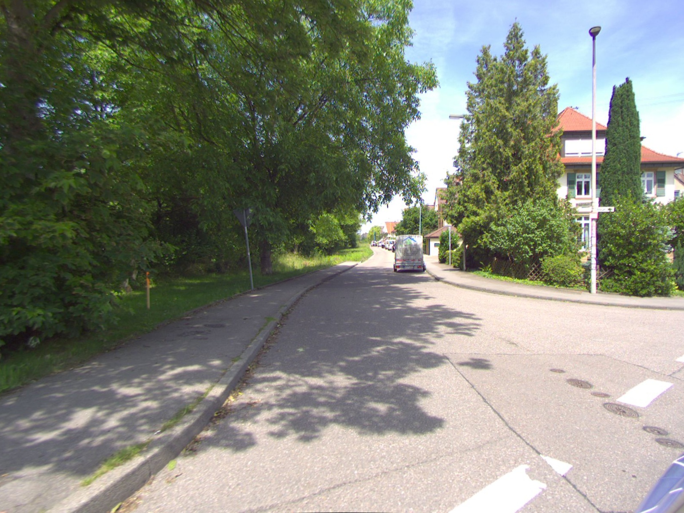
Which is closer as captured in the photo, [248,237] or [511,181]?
[248,237]

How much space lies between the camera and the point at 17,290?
475 cm

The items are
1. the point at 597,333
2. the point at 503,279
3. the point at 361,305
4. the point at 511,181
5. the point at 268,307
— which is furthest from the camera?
the point at 511,181

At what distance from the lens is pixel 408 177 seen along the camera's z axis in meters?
17.8

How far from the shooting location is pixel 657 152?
30.6 meters

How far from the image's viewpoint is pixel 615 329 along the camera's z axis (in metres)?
8.48

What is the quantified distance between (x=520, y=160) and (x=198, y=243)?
2237cm

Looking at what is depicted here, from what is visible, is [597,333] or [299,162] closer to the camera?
[597,333]

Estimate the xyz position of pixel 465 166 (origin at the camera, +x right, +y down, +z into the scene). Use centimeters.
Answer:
(633, -443, 2161)

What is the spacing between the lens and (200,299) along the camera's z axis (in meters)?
11.1

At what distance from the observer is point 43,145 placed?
4.71 meters

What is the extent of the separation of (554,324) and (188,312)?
7.83 meters

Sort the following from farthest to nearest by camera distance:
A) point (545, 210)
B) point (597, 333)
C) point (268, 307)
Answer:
1. point (545, 210)
2. point (268, 307)
3. point (597, 333)

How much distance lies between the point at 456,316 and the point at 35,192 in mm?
7937

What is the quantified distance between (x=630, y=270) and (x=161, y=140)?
15.7 m

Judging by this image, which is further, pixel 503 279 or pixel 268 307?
pixel 503 279

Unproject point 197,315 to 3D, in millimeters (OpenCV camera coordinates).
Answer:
(-2979, 1179, 8807)

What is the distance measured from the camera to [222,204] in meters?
14.4

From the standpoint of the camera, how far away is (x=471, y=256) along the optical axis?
23.3 m

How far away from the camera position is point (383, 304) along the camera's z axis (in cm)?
1136

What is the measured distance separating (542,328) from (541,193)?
1263 centimetres

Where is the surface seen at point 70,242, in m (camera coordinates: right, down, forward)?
(-3.27, -0.16, 5.15)

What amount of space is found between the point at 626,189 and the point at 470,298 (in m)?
7.98
